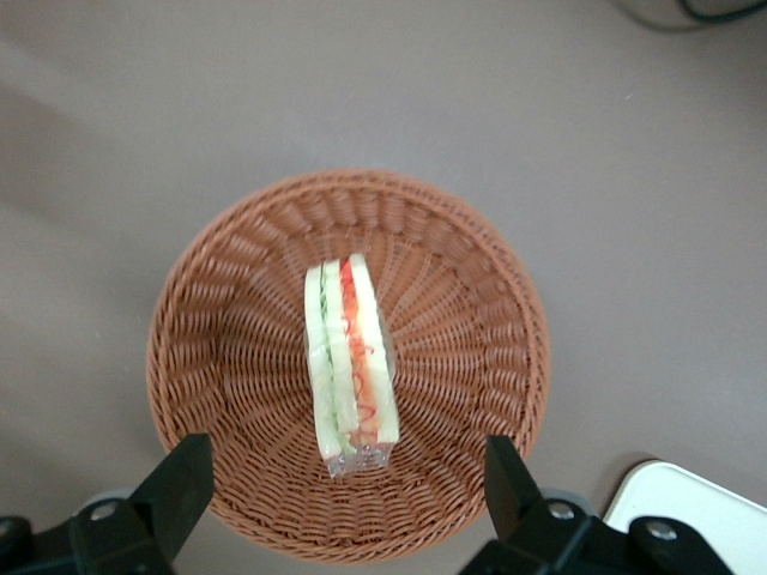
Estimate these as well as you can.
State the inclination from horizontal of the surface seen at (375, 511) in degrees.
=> About 54°
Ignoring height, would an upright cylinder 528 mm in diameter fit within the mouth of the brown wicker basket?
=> No
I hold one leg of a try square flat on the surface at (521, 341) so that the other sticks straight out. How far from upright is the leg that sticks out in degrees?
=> About 69°
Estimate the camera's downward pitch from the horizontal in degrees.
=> About 86°
